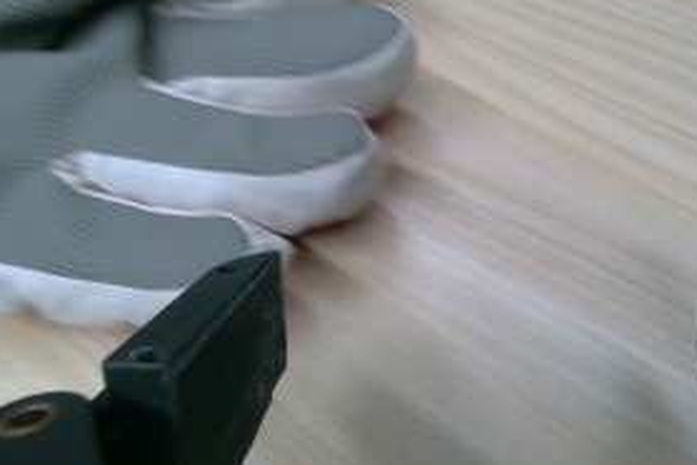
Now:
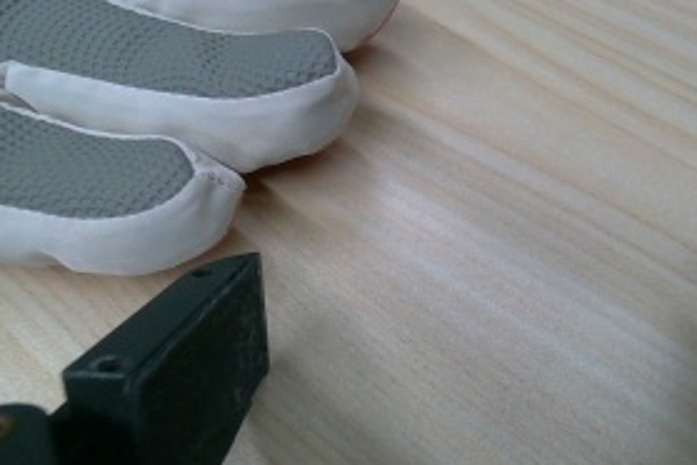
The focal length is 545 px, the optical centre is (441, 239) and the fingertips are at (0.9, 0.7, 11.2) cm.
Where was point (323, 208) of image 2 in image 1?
[359, 262]
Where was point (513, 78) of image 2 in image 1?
[519, 131]
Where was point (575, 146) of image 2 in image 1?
[578, 192]
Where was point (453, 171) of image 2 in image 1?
[471, 221]
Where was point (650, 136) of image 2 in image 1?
[644, 179]
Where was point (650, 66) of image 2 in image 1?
[642, 112]
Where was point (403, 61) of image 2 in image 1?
[419, 119]
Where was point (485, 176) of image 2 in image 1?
[500, 224]
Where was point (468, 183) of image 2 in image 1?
[484, 232]
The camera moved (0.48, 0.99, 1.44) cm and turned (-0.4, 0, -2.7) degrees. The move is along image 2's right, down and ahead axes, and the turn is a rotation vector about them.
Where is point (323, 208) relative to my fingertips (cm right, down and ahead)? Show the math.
Same point in image 1: (359, 262)
Lens distortion: small
With the camera's turn undone = (359, 262) rotated by (0.4, 0, 2.7) degrees = (358, 254)
Disparity in y = 254 - 208 = 46 px
Pixels from centre = 254 - 239 = 15 px
Depth = (focal length * move down - pixels from centre * move ahead) / disparity = (545 * 0.99 - 15 * 1.44) / 46 = (539.55 - 21.6) / 46 = 517.95 / 46 = 11.3 cm
Right of the camera = (x - centre x) * depth / focal length = (323 - 441) * 11.3 / 545 = -2.4 cm
Down from the camera = (y - centre y) * depth / focal length = (208 - 239) * 11.3 / 545 = -0.6 cm
From the fingertips = (right, down, depth) - fingertips = (-2.4, -0.6, 11.3) - (0.9, 0.7, 11.2) = (-3.3, -1.3, 0.1) cm
Would the fingertips close on that exact spot? maybe
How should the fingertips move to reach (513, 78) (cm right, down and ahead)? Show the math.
Same point in image 1: (519, 131)
Lens distortion: small
With the camera's turn undone = (519, 131) rotated by (0.4, 0, 2.7) degrees = (524, 131)
Disparity in y = 131 - 78 = 53 px
Pixels from centre = 131 - 239 = -108 px
Depth = (focal length * move down - pixels from centre * move ahead) / disparity = (545 * 0.99 - (-108) * 1.44) / 53 = (539.55 - (-155.52)) / 53 = 695.07 / 53 = 13.1 cm
Right of the camera = (x - centre x) * depth / focal length = (513 - 441) * 13.1 / 545 = 1.7 cm
Down from the camera = (y - centre y) * depth / focal length = (78 - 239) * 13.1 / 545 = -3.9 cm
From the fingertips = (right, down, depth) - fingertips = (1.7, -3.9, 13.1) - (0.9, 0.7, 11.2) = (0.8, -4.6, 1.9) cm
Would the fingertips close on that exact spot? no
